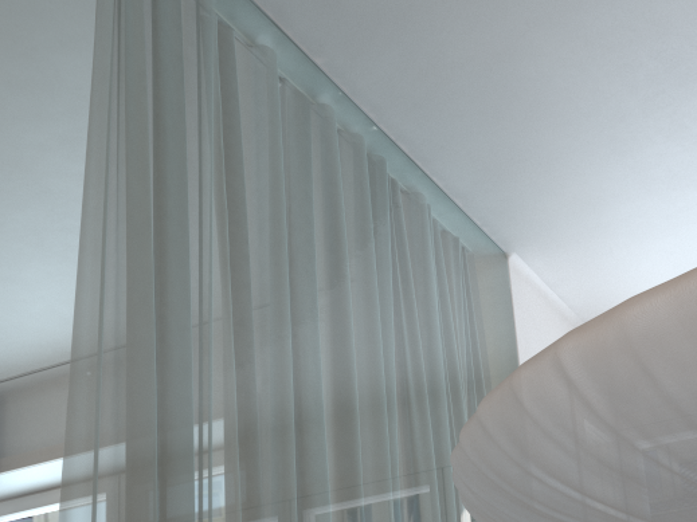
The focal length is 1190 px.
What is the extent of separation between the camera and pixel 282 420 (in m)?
2.17

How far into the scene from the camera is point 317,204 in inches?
99.7

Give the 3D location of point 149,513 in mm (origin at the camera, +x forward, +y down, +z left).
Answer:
(1753, 373, 295)

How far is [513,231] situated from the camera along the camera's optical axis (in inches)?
136

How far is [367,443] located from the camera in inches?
96.1

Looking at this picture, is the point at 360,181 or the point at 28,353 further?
the point at 360,181

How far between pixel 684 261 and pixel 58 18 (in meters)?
2.35

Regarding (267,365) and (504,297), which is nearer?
(267,365)

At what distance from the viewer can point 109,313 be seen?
181cm

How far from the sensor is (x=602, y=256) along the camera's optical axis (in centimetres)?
364

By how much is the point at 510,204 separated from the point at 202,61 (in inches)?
50.7

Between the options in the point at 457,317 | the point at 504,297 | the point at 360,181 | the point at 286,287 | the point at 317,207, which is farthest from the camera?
the point at 504,297

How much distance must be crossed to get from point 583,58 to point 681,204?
0.81 m

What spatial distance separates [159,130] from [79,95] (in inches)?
7.7

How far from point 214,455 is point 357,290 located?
2.44 feet

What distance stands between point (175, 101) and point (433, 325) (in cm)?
102

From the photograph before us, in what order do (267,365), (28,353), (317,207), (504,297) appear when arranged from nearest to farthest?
1. (28,353)
2. (267,365)
3. (317,207)
4. (504,297)

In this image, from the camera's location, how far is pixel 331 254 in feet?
8.29

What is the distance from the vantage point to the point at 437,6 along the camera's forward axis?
2.56 meters

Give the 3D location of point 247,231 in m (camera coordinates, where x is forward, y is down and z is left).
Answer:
(2.24, -0.05, 0.18)

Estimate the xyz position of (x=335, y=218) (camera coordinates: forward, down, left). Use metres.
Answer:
(2.59, -0.09, 0.03)

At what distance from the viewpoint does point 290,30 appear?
103 inches

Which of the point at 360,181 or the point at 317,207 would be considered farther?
the point at 360,181
